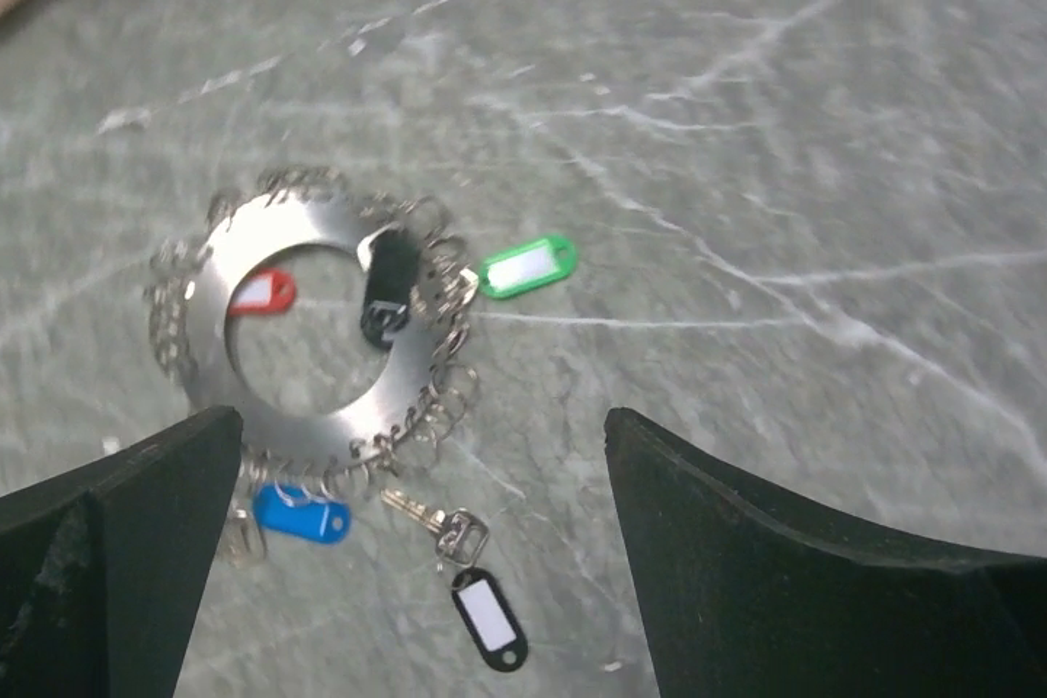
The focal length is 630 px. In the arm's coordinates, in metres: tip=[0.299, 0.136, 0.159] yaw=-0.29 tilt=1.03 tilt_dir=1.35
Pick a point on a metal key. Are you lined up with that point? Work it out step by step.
Metal key: pixel (458, 530)
Spot straight below the gripper: (465, 434)
Gap right in the picture ~ -0.004 m
Gap up in the picture ~ -0.044 m
Picture right, in the arm's axes = (cos(yaw), sin(yaw)) = (cos(-0.29), sin(-0.29)) = (0.958, -0.286)
Picture up, in the arm's axes = (-sin(yaw), cos(yaw)) = (0.286, 0.958)
Move = gap right * picture right + gap up * picture up = -0.004 * (0.958, -0.286) + (-0.044) * (0.286, 0.958) = (-0.016, -0.041) m
New position = tip + move = (0.299, 0.136) + (-0.016, -0.041) = (0.283, 0.095) m
Distance to move = sqrt((-0.016)**2 + (-0.041)**2) = 0.044 m
Lined up (within 0.02 m)? 0.044 >= 0.02, so no
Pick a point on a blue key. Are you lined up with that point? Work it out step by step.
Blue key: pixel (309, 519)
Spot straight below the gripper: (465, 434)
Gap right in the picture ~ -0.074 m
Gap up in the picture ~ -0.041 m
Picture right, in the arm's axes = (cos(yaw), sin(yaw)) = (cos(-0.29), sin(-0.29)) = (0.958, -0.286)
Picture up, in the arm's axes = (-sin(yaw), cos(yaw)) = (0.286, 0.958)
Move = gap right * picture right + gap up * picture up = -0.074 * (0.958, -0.286) + (-0.041) * (0.286, 0.958) = (-0.083, -0.018) m
New position = tip + move = (0.299, 0.136) + (-0.083, -0.018) = (0.216, 0.118) m
Distance to move = sqrt((-0.083)**2 + (-0.018)**2) = 0.085 m
Lined up (within 0.02 m)? 0.085 >= 0.02, so no
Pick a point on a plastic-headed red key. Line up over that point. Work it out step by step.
Plastic-headed red key: pixel (265, 297)
Spot straight below the gripper: (465, 434)
Gap right in the picture ~ -0.101 m
Gap up in the picture ~ 0.068 m
Picture right, in the arm's axes = (cos(yaw), sin(yaw)) = (cos(-0.29), sin(-0.29)) = (0.958, -0.286)
Picture up, in the arm's axes = (-sin(yaw), cos(yaw)) = (0.286, 0.958)
Move = gap right * picture right + gap up * picture up = -0.101 * (0.958, -0.286) + 0.068 * (0.286, 0.958) = (-0.077, 0.094) m
New position = tip + move = (0.299, 0.136) + (-0.077, 0.094) = (0.222, 0.230) m
Distance to move = sqrt((-0.077)**2 + 0.094**2) = 0.122 m
Lined up before the move (within 0.02 m)? 0.122 >= 0.02, so no
